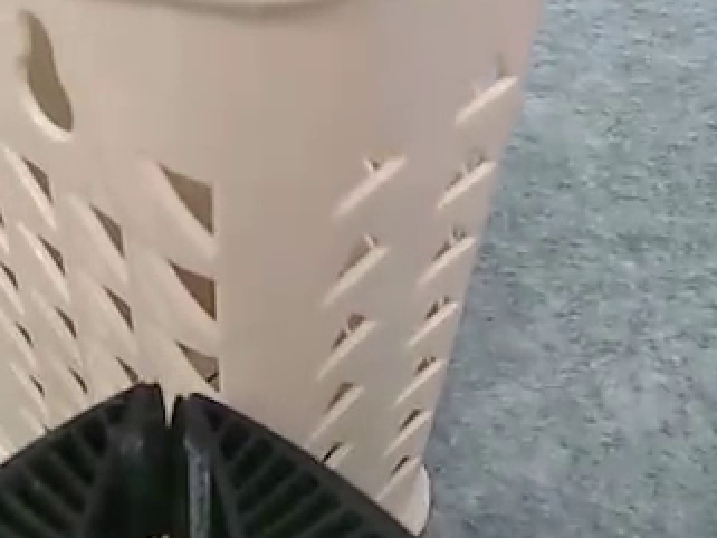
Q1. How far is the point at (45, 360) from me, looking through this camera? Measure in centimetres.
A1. 18.0

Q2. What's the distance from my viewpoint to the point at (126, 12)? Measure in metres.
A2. 0.104

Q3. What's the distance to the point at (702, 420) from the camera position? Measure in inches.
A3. 10.3

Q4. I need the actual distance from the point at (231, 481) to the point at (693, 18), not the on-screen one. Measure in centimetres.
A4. 34.5

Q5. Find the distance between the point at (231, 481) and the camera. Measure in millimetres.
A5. 113

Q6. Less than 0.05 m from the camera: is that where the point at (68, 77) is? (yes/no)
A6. No.

